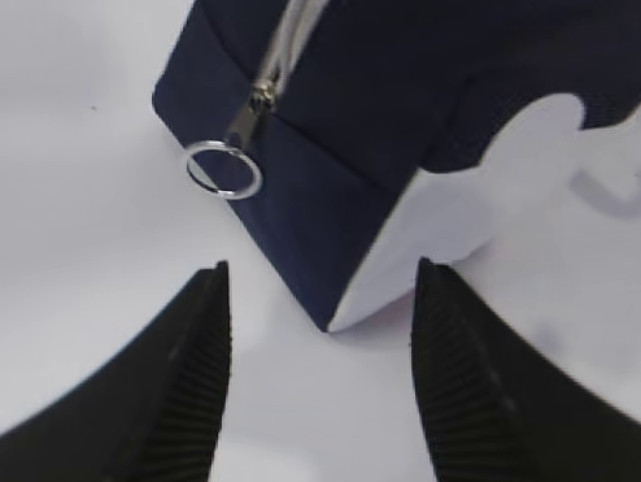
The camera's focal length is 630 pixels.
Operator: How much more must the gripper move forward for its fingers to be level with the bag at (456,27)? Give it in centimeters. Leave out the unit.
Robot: 5.1
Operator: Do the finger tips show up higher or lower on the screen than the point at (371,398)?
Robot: Higher
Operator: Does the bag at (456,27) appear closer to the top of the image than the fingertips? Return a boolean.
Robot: True
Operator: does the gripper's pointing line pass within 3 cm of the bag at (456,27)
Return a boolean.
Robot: False
